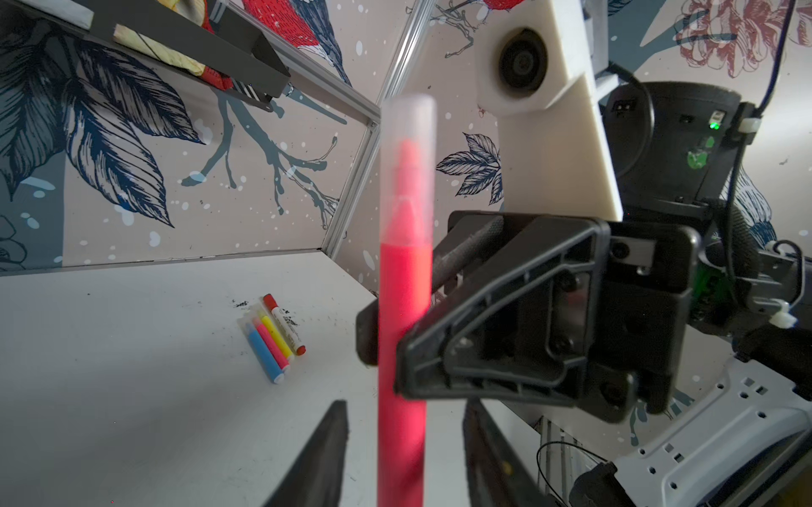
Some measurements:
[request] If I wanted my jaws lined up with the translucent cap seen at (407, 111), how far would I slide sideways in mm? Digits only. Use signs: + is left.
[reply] -2
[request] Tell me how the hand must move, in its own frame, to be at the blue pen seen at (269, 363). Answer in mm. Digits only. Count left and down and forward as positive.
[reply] (200, 252, 252)
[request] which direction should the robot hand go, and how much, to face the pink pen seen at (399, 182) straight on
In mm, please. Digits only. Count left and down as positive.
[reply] (0, -68)
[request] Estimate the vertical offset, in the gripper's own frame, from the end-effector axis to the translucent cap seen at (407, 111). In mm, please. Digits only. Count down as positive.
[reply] -84
